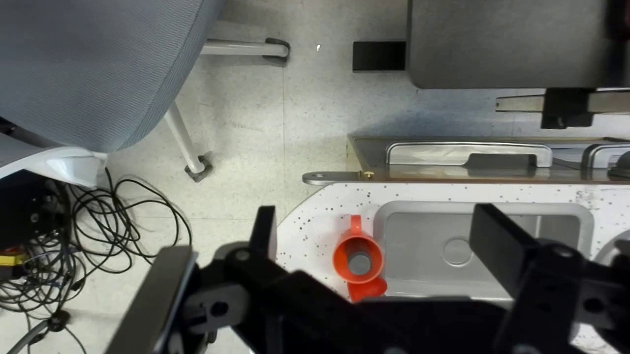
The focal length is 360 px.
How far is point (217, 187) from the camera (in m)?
1.084
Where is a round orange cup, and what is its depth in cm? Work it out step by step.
Position in the image: (355, 240)
Endpoints: (342, 235), (371, 280)
Apparent span = sqrt((371 - 342)**2 + (280 - 235)**2) = 54 px
Real span ~ 6.4 cm
Depth = focal length * real span / apparent span = 360 * 6.4 / 54 = 42.7 cm
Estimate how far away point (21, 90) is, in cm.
57.0
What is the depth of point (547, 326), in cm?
7.6
